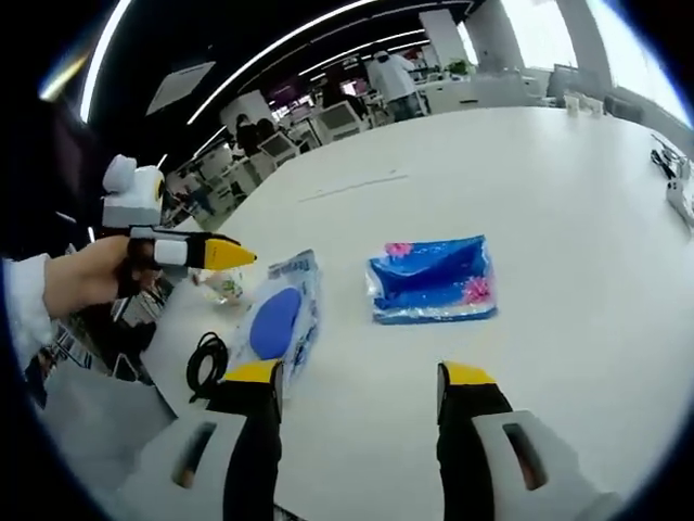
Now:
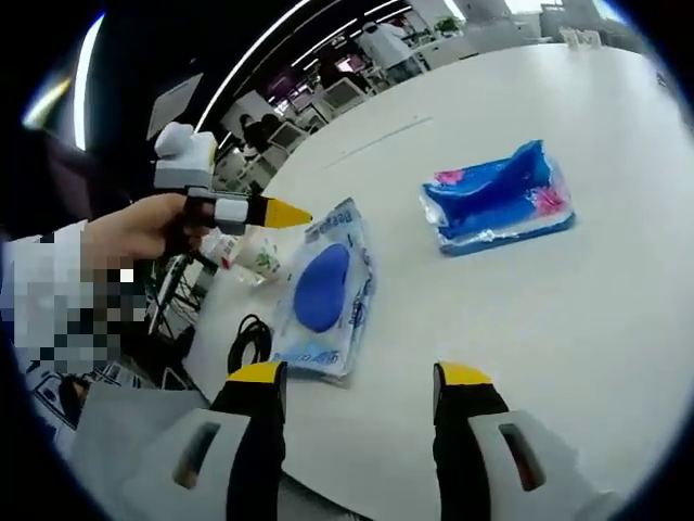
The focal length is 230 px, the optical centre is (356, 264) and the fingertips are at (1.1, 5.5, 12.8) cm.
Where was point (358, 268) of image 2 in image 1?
[305, 316]
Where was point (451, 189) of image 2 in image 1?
[394, 266]
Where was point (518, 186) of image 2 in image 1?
[456, 272]
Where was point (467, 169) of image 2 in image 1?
[417, 245]
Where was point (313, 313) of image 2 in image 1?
[265, 344]
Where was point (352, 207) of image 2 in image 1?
[311, 258]
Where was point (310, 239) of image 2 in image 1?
[272, 276]
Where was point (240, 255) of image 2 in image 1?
[209, 278]
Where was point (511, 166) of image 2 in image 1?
[449, 257]
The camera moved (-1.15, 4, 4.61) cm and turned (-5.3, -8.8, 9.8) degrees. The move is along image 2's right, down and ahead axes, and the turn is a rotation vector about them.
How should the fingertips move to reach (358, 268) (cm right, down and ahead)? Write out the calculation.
In image 1: (305, 316)
Lens distortion: too large to triangulate
Depth by eye ≈ 24.4 cm
Right of the camera = (x - centre x) × depth / focal length = (358 - 356) × 24.4 / 230 = 0.2 cm
Down from the camera = (y - centre y) × depth / focal length = (268 - 264) × 24.4 / 230 = 0.4 cm
From the fingertips = (right, down, depth) - fingertips = (0.2, 0.4, 24.4) - (1.1, 5.5, 12.8) = (-0.9, -5.1, 11.6) cm
Between the fingers? no
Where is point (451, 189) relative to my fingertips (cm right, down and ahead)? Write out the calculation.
In image 1: (394, 266)
Lens distortion: too large to triangulate
Depth by eye ≈ 19.0 cm
Right of the camera ≈ 8.7 cm
Down from the camera ≈ -6.9 cm
From the fingertips = (right, down, depth) - fingertips = (8.7, -6.9, 19.0) - (1.1, 5.5, 12.8) = (7.6, -12.4, 6.2) cm
Between the fingers? no
